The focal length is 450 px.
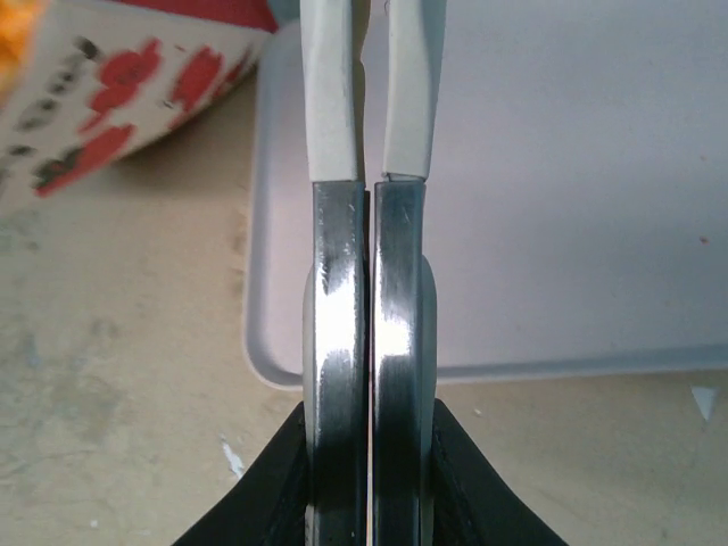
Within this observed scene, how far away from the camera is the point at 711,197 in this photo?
0.696 feet

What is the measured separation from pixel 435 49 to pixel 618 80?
224 mm

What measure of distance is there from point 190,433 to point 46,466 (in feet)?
0.41

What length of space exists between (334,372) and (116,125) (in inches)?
9.61

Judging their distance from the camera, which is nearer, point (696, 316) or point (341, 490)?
point (341, 490)

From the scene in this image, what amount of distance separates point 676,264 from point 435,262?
0.12 meters

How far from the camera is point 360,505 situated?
0.241 ft

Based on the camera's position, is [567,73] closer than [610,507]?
No

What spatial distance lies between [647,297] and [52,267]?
0.43m

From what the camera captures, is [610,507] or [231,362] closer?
[610,507]

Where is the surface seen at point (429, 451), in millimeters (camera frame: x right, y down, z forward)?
(11, 31, 76)

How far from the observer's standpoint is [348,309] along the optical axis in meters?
0.07

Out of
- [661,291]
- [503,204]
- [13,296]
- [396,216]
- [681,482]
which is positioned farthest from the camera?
[13,296]

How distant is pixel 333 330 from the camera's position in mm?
73

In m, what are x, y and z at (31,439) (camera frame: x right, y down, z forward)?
(-0.244, 0.124, 0.323)

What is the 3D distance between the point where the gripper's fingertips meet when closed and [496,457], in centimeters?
14.7

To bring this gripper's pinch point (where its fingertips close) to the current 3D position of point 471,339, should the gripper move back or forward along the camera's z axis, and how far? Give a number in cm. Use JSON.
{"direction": "forward", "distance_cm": 13.6}

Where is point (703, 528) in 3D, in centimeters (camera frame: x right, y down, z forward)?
(13.9, 10.6, 18.1)

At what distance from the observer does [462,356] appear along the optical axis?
23.1cm

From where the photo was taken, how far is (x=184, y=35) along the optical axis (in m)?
0.24

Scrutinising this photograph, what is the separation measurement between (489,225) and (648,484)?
0.460ft

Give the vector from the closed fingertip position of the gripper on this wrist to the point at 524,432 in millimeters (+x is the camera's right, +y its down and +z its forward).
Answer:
(76, 46, 118)

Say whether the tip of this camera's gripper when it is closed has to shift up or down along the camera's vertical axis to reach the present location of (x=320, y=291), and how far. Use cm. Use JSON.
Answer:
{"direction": "up", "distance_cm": 2.9}

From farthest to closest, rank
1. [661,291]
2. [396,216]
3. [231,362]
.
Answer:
[231,362] > [661,291] > [396,216]

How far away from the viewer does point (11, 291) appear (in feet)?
1.25

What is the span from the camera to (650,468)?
0.19 m

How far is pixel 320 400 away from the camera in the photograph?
7.4 cm
